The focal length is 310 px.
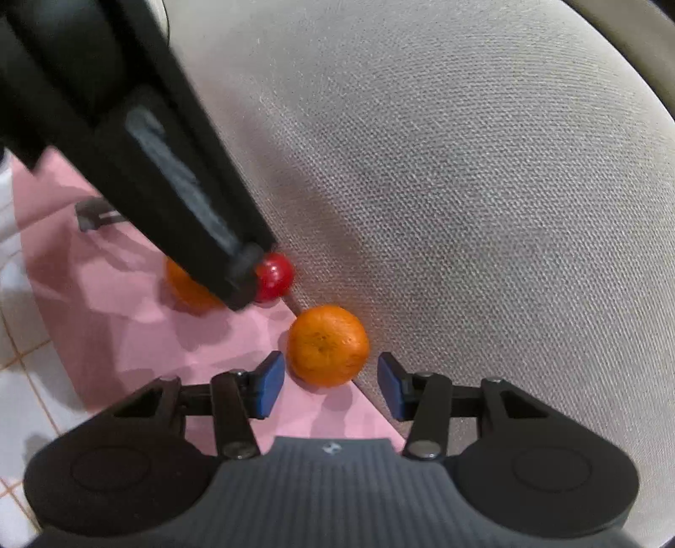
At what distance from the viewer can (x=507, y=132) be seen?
0.112m

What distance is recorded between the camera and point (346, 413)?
15.5 centimetres

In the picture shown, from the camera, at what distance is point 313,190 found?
0.156m

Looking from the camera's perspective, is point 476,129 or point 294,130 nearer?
point 476,129

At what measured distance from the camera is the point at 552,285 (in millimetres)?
115

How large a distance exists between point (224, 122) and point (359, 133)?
99 mm

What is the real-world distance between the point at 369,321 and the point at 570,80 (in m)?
0.160

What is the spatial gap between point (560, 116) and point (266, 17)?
0.610 feet

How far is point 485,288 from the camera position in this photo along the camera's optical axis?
0.128 m

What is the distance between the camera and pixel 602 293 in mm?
105

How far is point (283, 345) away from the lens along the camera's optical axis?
0.159 metres

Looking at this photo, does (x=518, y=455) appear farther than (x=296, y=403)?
No

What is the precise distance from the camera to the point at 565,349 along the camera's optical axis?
116 mm

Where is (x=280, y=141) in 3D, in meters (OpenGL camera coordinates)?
(-0.035, 0.078, -0.159)

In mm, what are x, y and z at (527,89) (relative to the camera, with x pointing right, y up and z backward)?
(83, 86, -104)

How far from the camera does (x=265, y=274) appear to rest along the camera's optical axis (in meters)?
0.154

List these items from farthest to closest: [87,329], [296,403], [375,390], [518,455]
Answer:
[375,390] > [296,403] > [87,329] > [518,455]

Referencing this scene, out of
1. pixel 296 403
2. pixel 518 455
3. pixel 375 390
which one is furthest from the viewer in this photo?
pixel 375 390

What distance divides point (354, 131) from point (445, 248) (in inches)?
2.79

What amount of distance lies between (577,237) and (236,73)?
0.216 metres

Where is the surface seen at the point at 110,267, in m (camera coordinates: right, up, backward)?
(-0.111, 0.007, -0.120)

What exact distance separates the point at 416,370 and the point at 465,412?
6.8 centimetres

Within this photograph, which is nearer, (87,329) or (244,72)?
(87,329)
